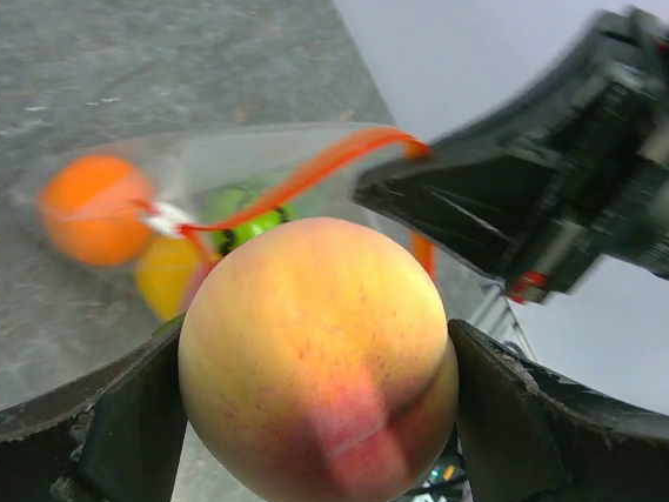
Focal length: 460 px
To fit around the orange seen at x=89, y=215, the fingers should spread 8.2 cm.
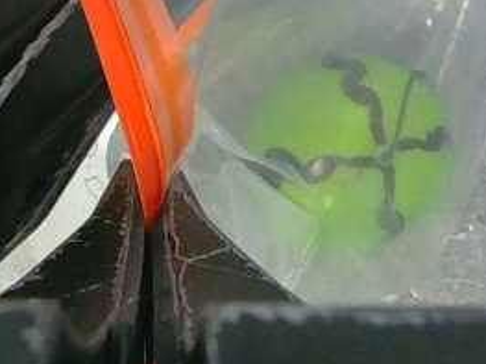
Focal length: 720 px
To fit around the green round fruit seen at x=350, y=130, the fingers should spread 8.4 cm.
